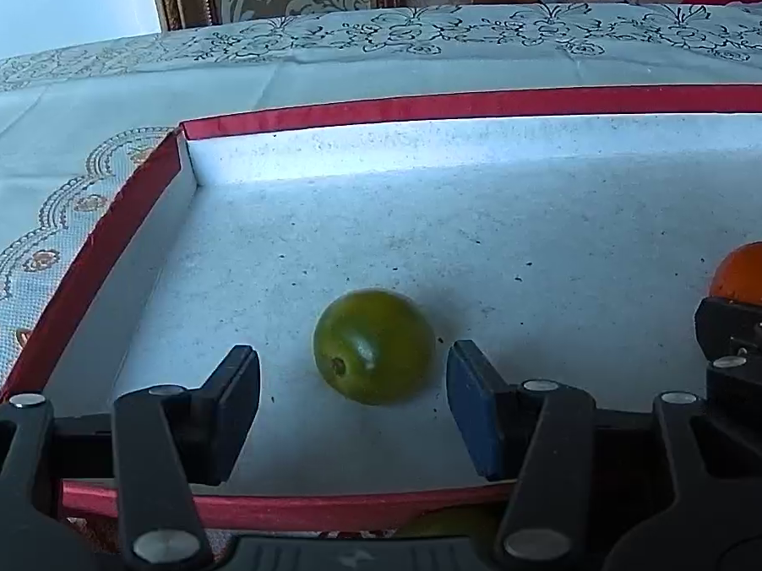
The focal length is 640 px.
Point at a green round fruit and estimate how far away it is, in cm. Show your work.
Location: (372, 341)
Endpoints: (313, 347), (433, 347)
Size in pixels = 433 − 313 = 120 px
Physical size ≈ 3.4 cm
Distance = focal length × physical size ÷ size in pixels = 640 × 3.4 ÷ 120 = 18.1 cm
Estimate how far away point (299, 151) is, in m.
0.293
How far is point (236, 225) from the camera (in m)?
0.271
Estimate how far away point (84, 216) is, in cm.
29.8
